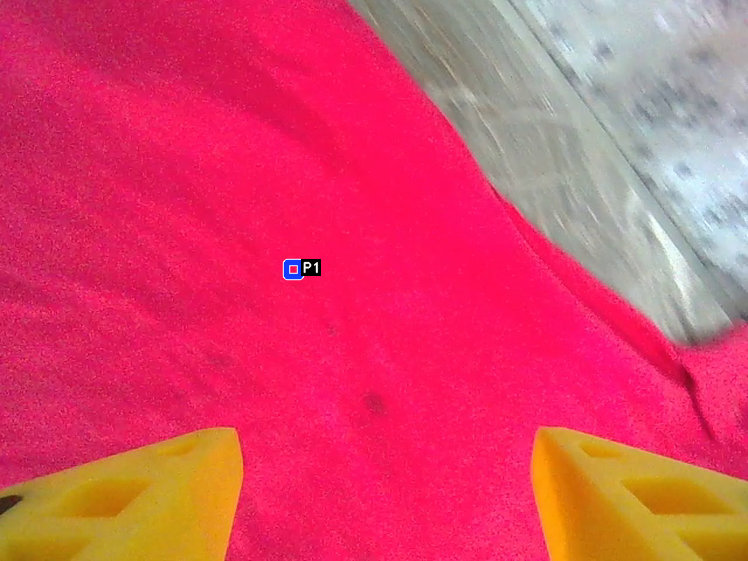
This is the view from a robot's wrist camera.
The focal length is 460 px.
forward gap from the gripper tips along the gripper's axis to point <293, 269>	4.4 inches
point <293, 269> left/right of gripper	left
